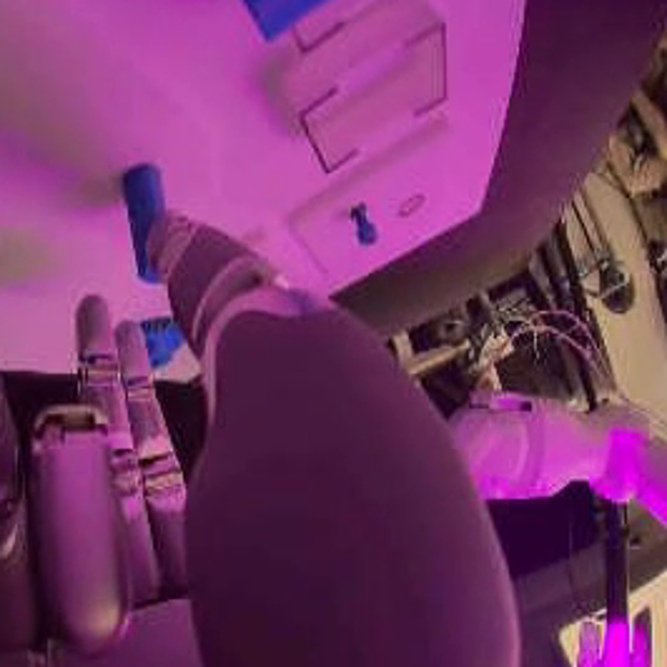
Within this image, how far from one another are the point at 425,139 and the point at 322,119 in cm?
9.9

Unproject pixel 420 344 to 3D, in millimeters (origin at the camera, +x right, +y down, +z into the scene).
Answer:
(445, 38, 1757)

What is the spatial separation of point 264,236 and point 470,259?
1.202 ft

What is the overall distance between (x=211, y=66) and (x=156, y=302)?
15.0cm

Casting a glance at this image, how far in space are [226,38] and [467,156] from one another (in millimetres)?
201

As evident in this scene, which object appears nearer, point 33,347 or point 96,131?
point 96,131

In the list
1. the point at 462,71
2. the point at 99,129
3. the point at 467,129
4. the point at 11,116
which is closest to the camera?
the point at 11,116

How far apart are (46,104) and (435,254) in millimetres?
395

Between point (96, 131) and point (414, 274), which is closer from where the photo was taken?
point (96, 131)

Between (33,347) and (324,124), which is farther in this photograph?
(33,347)

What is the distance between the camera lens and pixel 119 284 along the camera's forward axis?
180mm

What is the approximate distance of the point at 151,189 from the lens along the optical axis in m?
0.116

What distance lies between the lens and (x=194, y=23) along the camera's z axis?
0.306 feet

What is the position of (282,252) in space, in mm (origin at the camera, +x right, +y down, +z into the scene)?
(-36, -48, 244)

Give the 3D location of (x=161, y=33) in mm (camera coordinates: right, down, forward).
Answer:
(-49, -84, 89)

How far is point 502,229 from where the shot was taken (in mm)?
442

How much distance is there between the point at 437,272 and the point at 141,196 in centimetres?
42.4

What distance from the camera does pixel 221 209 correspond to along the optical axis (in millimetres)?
178

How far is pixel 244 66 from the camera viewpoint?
0.118m

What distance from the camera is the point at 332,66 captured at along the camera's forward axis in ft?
0.402

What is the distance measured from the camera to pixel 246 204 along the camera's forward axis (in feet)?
0.608

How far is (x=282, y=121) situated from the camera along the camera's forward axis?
15.0 cm

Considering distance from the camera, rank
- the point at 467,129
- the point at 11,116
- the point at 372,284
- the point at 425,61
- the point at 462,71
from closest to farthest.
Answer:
the point at 11,116
the point at 425,61
the point at 462,71
the point at 467,129
the point at 372,284
